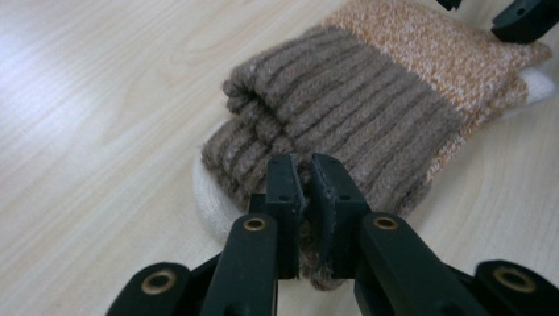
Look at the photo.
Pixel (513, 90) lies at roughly 149 mm from the camera.
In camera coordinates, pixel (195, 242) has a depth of 144 mm.
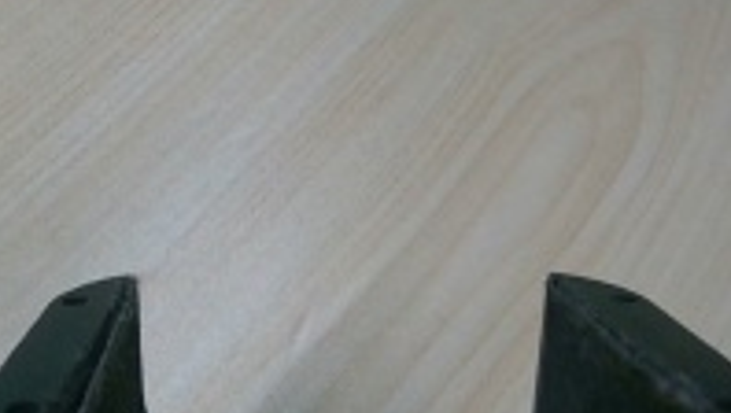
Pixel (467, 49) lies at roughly 188 mm from the camera.
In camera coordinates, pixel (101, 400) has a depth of 75 mm.
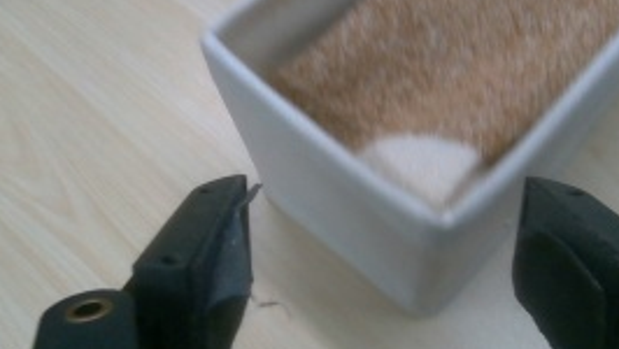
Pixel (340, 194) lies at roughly 162 mm from the camera.
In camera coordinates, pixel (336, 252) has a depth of 231 mm.
